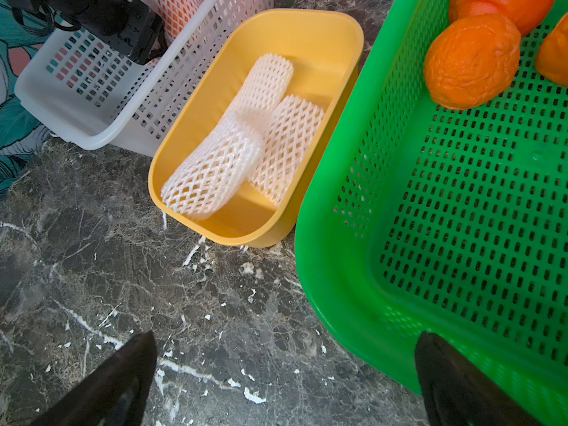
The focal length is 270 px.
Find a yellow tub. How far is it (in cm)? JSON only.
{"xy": [317, 39], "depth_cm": 30.8}
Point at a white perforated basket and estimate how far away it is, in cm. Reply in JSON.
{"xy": [100, 99], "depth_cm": 44.6}
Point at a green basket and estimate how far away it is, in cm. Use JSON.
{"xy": [483, 224], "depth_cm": 21.8}
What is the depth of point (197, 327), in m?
0.271
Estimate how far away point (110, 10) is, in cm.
31.3
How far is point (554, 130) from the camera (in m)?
0.225
